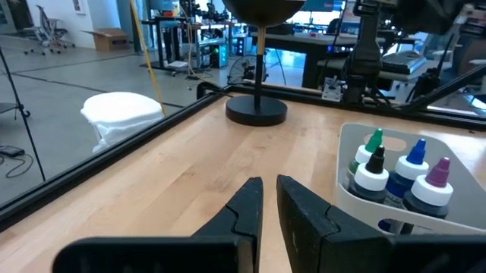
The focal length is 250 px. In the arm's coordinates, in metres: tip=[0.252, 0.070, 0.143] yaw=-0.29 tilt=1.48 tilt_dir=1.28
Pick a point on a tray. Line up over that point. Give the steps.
Tray: pixel (345, 192)
Going straight down, the gripper lands: below the picture
Gap right in the picture ≈ 0.090 m
Gap up in the picture ≈ 0.100 m
Picture right, in the arm's axes = (cos(yaw), sin(yaw)) = (cos(-0.29), sin(-0.29)) = (0.958, -0.286)
Picture up, in the arm's axes = (-sin(yaw), cos(yaw)) = (0.286, 0.958)
Move = gap right × picture right + gap up × picture up = 0.090 × (0.958, -0.286) + 0.100 × (0.286, 0.958) = (0.115, 0.070) m
New position = tip + move = (0.252, 0.070) + (0.115, 0.070) = (0.367, 0.140) m
Distance to move = √(0.115² + 0.070²) = 0.135 m
Lined up before moving (within 0.02 m)? 0.135 ≥ 0.02, so no
